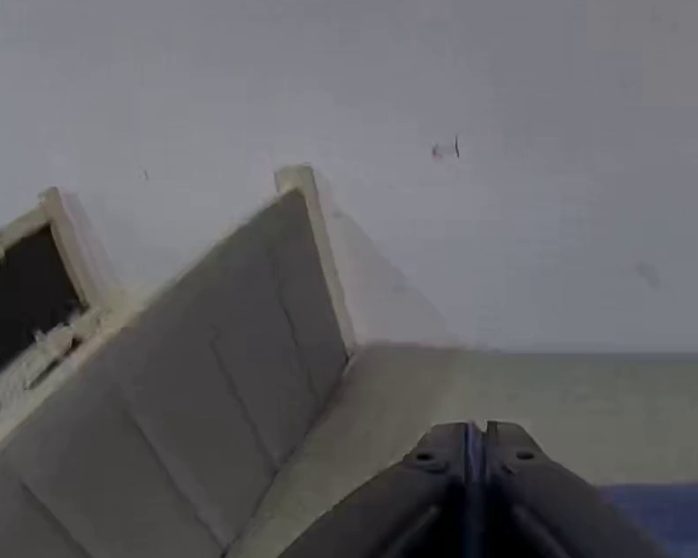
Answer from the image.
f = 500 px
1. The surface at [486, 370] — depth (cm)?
88.4 centimeters
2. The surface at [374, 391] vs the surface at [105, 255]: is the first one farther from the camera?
No
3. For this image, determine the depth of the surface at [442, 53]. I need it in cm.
68.9 centimeters
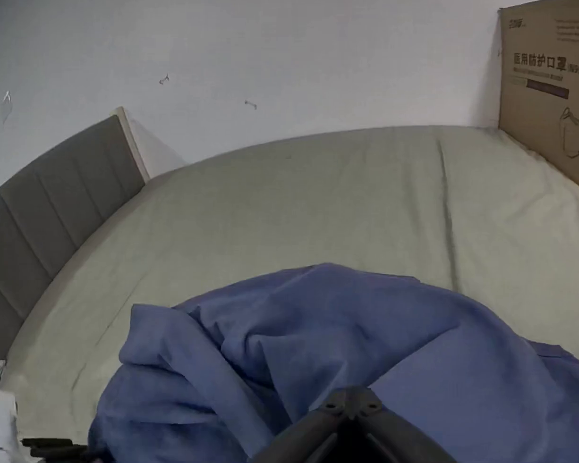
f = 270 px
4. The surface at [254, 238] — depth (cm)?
43.6 centimeters
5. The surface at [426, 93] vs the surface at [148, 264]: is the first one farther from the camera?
Yes
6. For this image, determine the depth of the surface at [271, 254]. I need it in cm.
38.4 centimeters
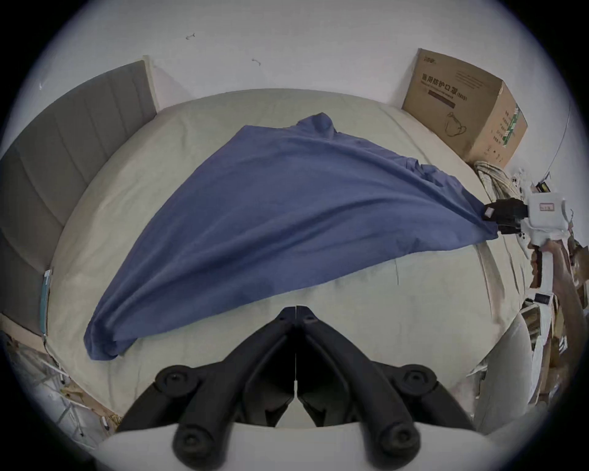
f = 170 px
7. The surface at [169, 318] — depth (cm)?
13.7 centimeters
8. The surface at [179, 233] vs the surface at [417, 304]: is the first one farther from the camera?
Yes
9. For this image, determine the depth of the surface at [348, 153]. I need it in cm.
29.5 centimeters
